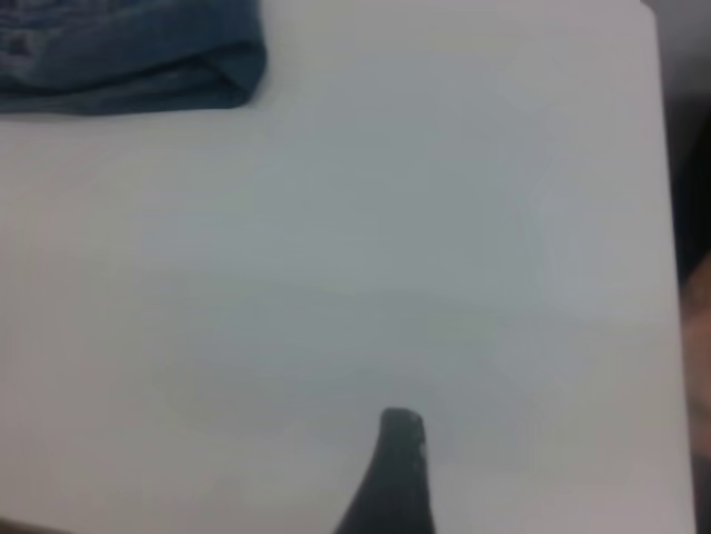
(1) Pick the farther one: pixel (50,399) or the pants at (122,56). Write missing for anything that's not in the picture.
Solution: the pants at (122,56)
